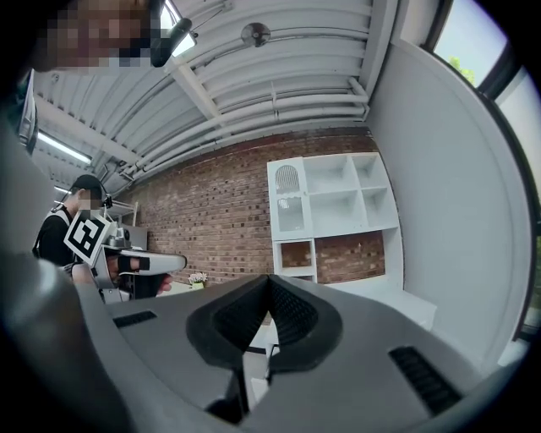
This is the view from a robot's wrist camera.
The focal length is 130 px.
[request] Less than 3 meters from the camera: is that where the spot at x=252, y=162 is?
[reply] yes
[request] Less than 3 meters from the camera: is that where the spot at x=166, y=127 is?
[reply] yes
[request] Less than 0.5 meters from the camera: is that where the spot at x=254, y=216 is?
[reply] no
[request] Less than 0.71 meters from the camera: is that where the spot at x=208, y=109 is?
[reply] no
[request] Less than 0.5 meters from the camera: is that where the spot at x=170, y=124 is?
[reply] no
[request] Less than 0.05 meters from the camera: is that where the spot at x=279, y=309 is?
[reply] no
